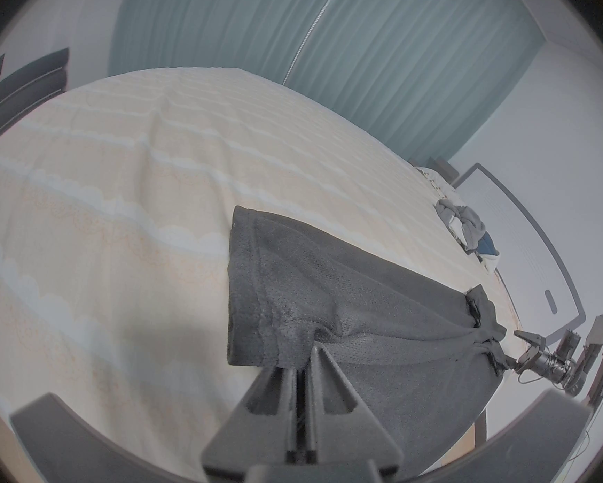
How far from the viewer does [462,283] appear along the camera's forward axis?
314mm

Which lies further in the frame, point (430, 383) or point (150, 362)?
point (430, 383)

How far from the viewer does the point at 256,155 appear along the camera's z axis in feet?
0.67

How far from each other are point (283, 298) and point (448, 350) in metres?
0.21

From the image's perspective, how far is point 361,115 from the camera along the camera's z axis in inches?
49.21

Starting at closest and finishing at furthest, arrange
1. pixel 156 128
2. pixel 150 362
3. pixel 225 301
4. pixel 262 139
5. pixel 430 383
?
1. pixel 150 362
2. pixel 225 301
3. pixel 430 383
4. pixel 156 128
5. pixel 262 139

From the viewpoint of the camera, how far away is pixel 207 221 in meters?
0.12

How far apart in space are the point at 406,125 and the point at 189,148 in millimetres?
1767

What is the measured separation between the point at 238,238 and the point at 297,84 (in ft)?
4.90

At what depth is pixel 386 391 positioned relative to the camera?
0.10m

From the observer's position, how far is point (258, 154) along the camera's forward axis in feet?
0.68

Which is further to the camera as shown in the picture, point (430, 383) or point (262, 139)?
point (262, 139)

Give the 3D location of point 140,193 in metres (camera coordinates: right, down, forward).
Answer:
(-0.115, -0.036, 0.102)

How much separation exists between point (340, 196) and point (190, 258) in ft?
0.65

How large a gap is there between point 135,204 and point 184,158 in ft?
0.24

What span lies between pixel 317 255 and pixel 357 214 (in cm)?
12.4

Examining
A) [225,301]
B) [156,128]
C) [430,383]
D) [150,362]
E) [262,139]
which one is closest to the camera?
[150,362]

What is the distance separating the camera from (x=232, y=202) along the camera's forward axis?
0.14 metres

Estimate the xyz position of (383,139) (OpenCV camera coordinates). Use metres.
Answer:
(0.718, -0.898, 1.392)

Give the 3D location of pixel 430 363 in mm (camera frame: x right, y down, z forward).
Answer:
(129, 118, 132)

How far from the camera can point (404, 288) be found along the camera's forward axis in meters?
0.17

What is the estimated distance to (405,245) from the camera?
0.823 feet

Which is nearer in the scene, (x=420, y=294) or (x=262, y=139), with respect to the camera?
(x=420, y=294)
